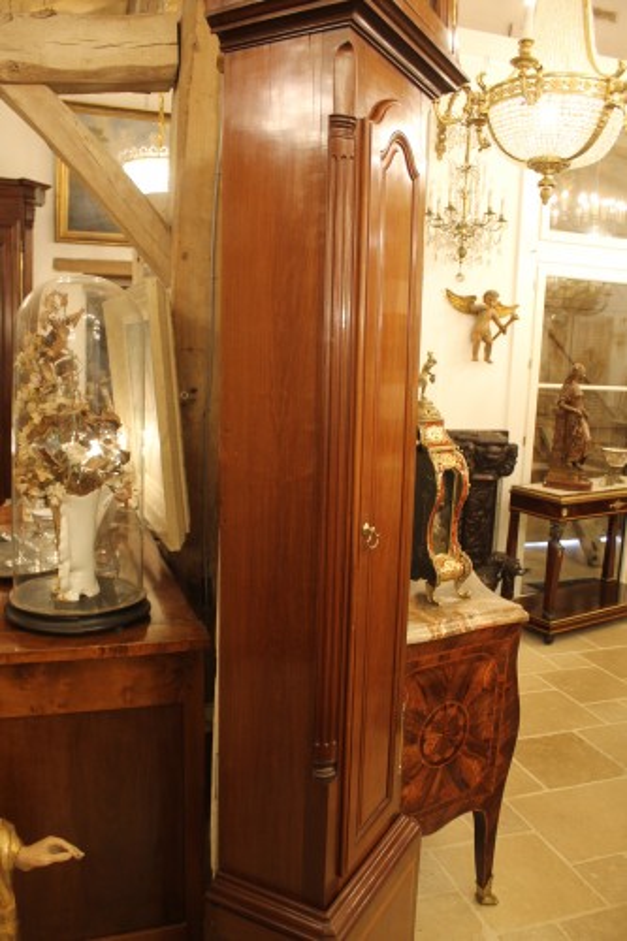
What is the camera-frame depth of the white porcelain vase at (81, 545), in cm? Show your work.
Edge pixels: (78, 495), (78, 601)
Actual size parallel to the image plane ≈ 23.5 cm
Size in the image = 601 - 495 = 106 px
Focal length ≈ 780 px
Distance from the camera = focal length · actual size / size in the image = 780 · 23.5 / 106 = 172.9 cm
